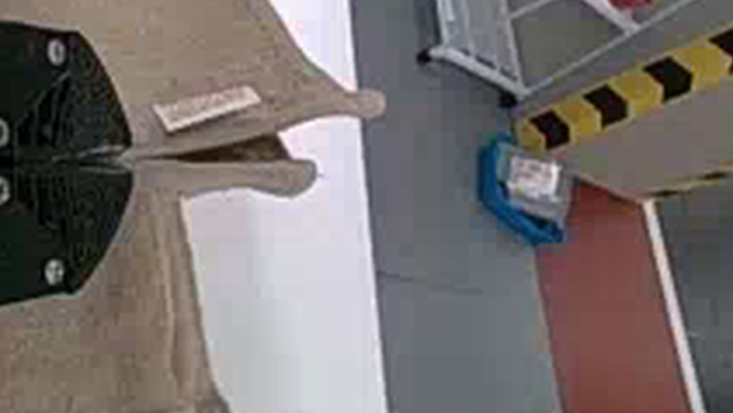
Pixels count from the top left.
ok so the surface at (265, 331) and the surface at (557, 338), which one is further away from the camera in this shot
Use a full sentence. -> Comparing the surface at (265, 331) with the surface at (557, 338), the object at greater depth is the surface at (557, 338).
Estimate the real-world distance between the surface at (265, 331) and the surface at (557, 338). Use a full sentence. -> The actual distance between the surface at (265, 331) and the surface at (557, 338) is close to 1.87 m.
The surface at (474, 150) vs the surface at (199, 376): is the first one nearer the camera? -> No.
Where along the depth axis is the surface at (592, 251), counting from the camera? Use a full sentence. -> Looking through the camera, the surface at (592, 251) is about 2.46 m away.
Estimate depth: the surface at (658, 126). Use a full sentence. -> The camera is separated from the surface at (658, 126) by 2.22 m.
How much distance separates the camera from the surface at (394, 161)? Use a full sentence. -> The surface at (394, 161) is at a depth of 1.84 m.
